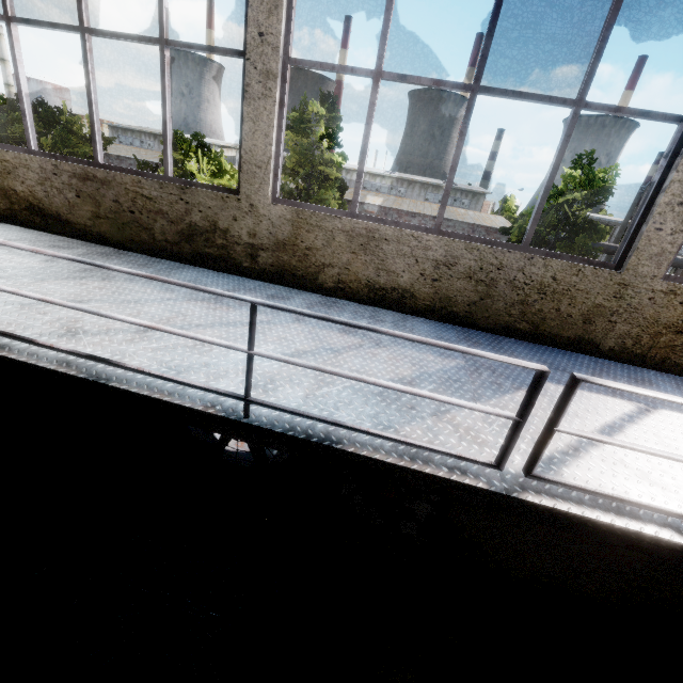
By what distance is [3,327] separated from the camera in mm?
2252

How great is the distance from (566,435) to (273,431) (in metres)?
1.87

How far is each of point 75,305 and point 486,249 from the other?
3.49 meters

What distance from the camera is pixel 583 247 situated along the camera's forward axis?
54.0 ft

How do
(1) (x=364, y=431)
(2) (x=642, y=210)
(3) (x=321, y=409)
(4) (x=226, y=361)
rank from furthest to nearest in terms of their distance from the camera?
(2) (x=642, y=210), (4) (x=226, y=361), (3) (x=321, y=409), (1) (x=364, y=431)

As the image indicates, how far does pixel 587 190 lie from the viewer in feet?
54.1

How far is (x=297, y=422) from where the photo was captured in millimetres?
1886

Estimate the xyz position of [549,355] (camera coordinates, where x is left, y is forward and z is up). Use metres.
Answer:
(-2.15, 3.54, -0.15)

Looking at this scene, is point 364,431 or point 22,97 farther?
point 22,97

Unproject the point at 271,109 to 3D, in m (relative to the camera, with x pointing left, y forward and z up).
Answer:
(0.71, 3.47, 2.36)

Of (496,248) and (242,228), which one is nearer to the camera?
(496,248)

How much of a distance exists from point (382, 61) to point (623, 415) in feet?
12.1

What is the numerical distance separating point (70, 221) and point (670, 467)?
639cm

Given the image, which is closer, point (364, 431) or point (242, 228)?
point (364, 431)

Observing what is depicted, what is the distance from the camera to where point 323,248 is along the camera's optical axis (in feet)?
12.8

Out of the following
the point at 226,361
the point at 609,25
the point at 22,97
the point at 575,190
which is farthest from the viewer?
the point at 575,190

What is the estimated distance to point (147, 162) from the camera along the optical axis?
19906 mm

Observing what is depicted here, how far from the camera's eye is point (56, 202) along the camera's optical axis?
433 cm

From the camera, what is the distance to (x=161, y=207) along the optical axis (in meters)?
4.08

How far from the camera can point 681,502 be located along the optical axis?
183cm

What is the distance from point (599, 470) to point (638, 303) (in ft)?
8.03

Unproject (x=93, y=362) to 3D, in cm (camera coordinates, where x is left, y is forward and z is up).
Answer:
(150, 207, -13)

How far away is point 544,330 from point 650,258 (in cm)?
111
